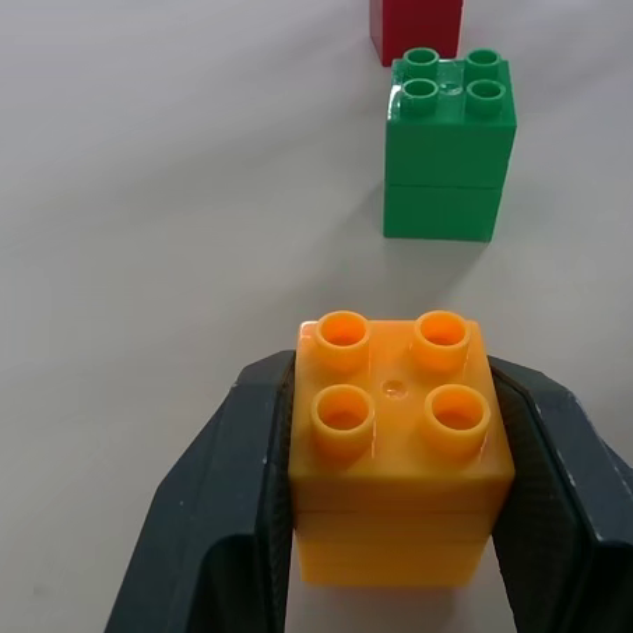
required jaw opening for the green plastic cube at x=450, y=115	3 centimeters
